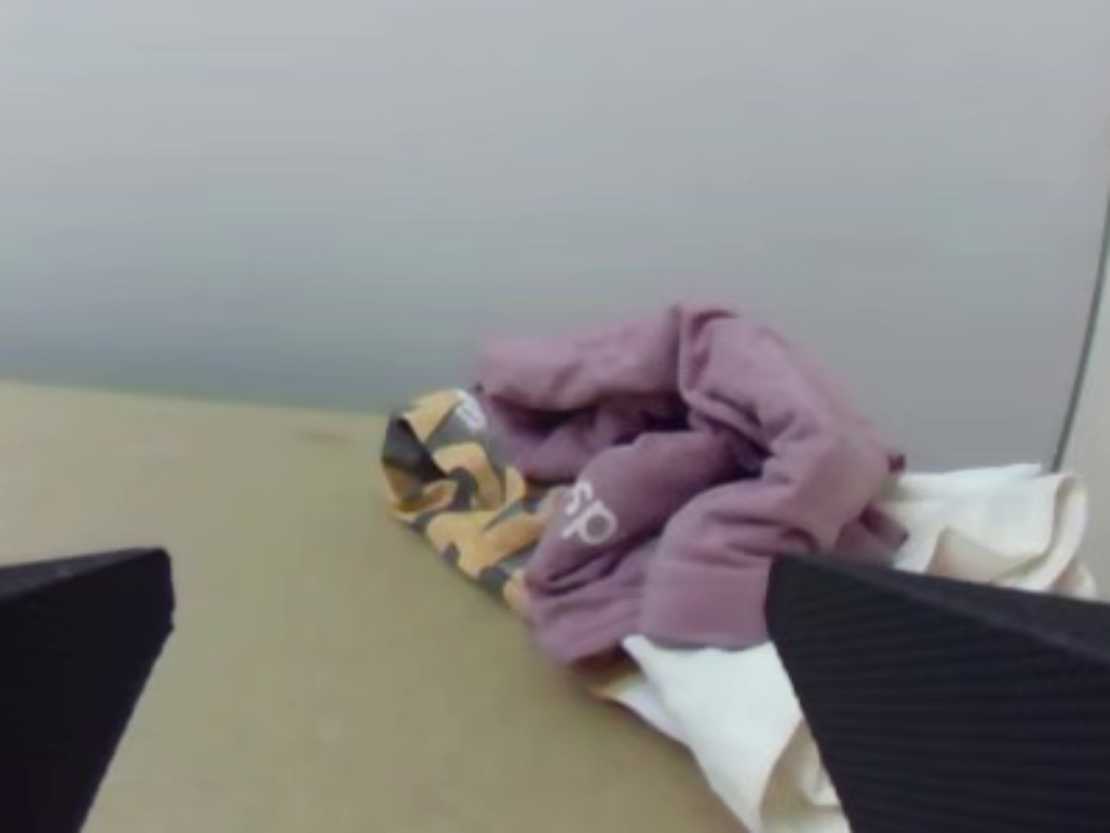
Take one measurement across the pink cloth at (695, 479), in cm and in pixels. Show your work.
Actual size ~ 11.3 cm
Edge pixels: (552, 507), (881, 443)
Size in pixels = sqrt((881 - 552)**2 + (507 - 443)**2) = 335 px
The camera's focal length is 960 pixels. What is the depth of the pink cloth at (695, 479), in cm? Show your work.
Distance = focal length * actual size / size in pixels = 960 * 11.3 / 335 = 32.4 cm
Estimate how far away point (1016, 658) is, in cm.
6.1
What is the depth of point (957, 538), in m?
0.318
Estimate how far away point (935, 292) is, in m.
0.655
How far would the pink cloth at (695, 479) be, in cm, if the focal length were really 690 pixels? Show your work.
Distance = focal length * actual size / size in pixels = 690 * 11.3 / 335 = 23.3 cm
